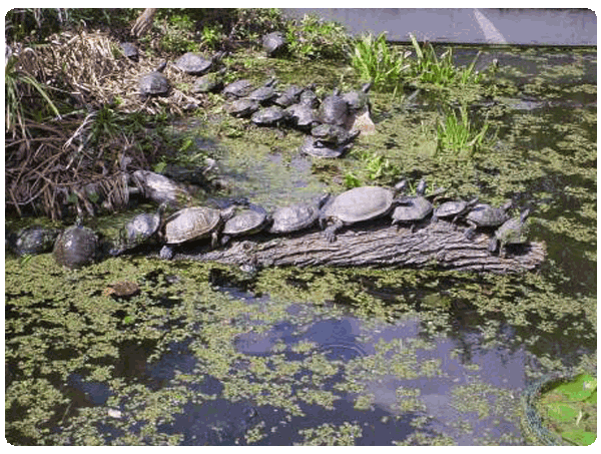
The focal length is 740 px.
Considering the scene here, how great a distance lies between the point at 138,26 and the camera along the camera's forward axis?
8.09 m

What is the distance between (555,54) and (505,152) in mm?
3990

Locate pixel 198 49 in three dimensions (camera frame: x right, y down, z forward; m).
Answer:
(-1.15, -2.00, 8.36)

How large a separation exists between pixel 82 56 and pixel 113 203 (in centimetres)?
218

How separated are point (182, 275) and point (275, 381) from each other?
1.14m

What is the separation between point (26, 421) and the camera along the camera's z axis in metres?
3.22

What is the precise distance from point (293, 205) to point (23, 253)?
1681mm

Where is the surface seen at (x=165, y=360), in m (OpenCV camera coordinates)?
(-0.67, 0.66, 3.69)

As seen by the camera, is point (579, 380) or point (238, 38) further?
point (238, 38)

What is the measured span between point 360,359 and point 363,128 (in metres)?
3.49

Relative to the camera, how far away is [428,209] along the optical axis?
15.6 feet

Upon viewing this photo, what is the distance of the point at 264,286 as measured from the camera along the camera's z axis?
14.4 ft

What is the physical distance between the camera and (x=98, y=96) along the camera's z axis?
6.06 meters

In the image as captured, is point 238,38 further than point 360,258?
Yes

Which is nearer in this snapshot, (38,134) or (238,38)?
(38,134)

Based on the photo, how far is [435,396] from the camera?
351 centimetres

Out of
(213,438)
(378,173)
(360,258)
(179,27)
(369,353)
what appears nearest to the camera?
(213,438)

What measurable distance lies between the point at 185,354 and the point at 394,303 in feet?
4.16

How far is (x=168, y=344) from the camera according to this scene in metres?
3.80

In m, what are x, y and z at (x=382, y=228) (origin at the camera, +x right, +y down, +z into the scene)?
(0.52, 0.01, 4.75)

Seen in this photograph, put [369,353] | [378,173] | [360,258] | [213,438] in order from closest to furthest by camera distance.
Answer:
[213,438] → [369,353] → [360,258] → [378,173]

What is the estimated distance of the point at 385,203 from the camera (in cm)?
472

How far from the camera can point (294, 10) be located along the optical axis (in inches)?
376
